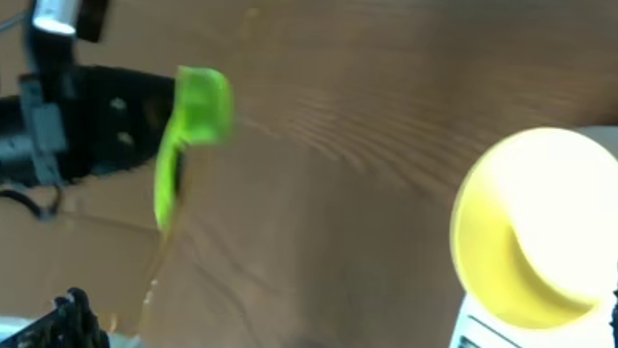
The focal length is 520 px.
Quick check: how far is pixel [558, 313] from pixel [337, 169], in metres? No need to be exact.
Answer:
0.35 metres
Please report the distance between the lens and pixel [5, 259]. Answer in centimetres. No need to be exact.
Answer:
92 centimetres
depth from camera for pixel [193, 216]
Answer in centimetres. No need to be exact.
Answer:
97 centimetres
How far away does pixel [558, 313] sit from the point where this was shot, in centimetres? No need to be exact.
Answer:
30 centimetres
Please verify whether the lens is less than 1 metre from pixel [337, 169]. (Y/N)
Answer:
Y
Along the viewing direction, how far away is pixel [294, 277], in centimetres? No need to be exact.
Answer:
64 centimetres
